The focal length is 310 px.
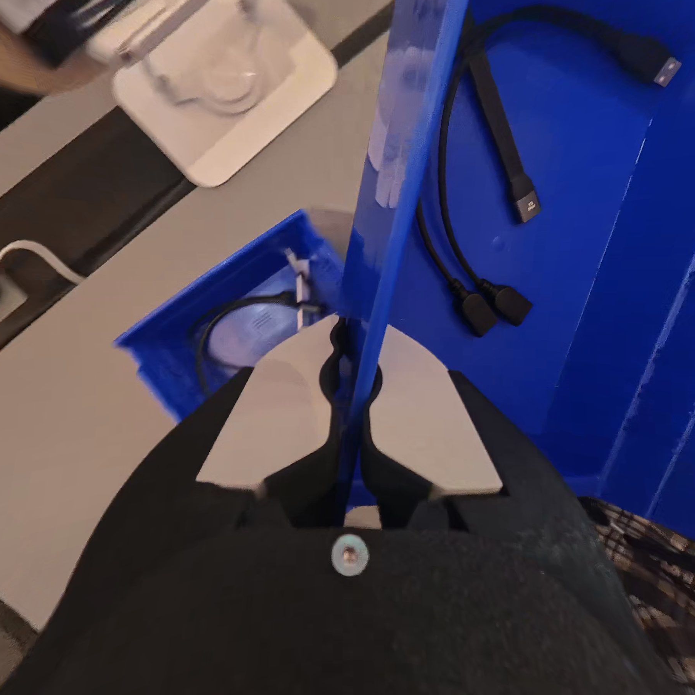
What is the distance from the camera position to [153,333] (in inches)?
12.39

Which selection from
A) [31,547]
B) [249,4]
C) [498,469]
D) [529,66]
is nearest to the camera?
[498,469]

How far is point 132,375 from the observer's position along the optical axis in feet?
1.26

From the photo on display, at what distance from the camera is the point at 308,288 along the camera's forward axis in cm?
38.6

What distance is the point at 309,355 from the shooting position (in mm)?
100

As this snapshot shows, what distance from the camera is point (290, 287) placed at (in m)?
0.39

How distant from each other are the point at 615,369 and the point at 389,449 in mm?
215

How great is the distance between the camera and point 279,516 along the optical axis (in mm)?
58

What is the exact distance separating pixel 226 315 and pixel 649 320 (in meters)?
0.39

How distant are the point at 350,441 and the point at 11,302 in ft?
1.59

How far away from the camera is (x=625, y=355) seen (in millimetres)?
199

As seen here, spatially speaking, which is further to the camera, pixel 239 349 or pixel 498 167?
pixel 239 349

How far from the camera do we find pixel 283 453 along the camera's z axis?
70 millimetres

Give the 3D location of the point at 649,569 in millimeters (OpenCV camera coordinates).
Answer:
(355, 260, 365)

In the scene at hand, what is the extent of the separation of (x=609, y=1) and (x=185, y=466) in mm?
285

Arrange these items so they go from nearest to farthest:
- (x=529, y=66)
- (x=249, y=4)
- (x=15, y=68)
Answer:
(x=529, y=66)
(x=15, y=68)
(x=249, y=4)

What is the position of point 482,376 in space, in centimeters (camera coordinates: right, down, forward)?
(9.4, 2.0, 21.7)

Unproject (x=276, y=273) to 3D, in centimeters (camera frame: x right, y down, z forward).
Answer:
(-8.9, -9.3, 38.7)

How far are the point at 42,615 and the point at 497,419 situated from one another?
603 mm

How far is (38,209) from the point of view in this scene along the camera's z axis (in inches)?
14.32

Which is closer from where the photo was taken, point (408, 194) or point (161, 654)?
point (161, 654)

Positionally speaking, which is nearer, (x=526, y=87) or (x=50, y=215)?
(x=526, y=87)

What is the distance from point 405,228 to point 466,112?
14.3 centimetres
